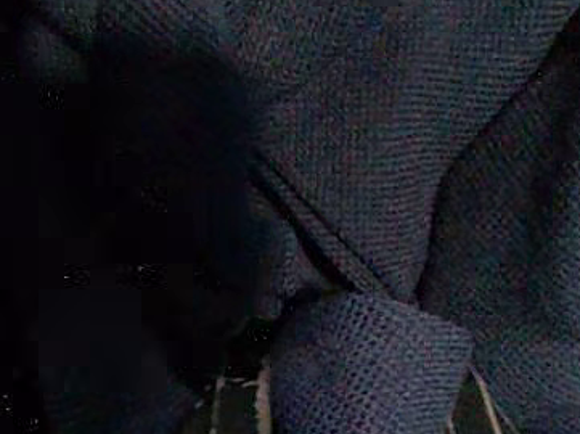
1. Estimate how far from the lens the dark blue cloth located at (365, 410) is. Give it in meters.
0.066 m.
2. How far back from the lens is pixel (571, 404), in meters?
I'd estimate 0.087 m.
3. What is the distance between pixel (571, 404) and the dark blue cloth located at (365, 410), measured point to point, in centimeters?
Close to 3.6 cm.
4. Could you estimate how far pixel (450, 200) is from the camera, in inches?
Its depth is about 3.7 in.
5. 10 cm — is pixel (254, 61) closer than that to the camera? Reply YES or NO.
YES
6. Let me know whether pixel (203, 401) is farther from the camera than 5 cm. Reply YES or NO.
YES
